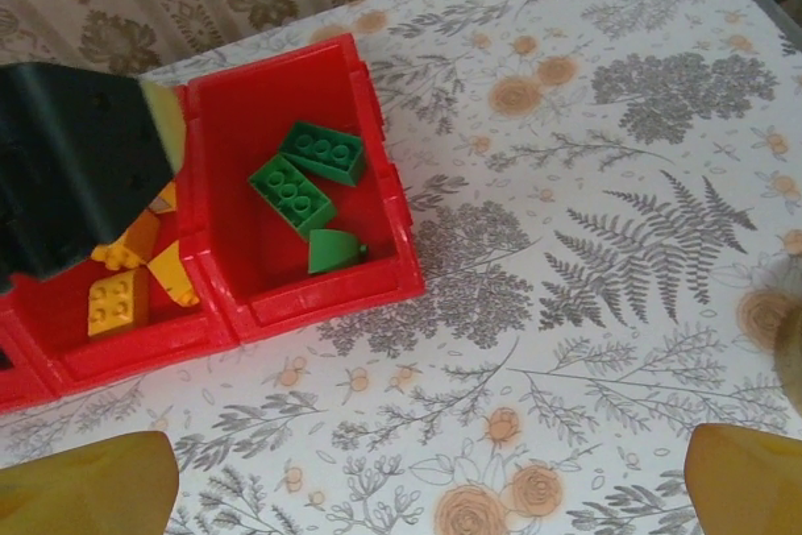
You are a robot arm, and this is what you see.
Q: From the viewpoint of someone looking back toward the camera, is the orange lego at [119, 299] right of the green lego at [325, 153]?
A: yes
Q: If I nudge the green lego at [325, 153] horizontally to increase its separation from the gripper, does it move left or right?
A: left
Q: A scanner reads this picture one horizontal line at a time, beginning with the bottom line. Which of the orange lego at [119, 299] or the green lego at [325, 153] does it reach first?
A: the orange lego
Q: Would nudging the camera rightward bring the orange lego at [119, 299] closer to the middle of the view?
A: no
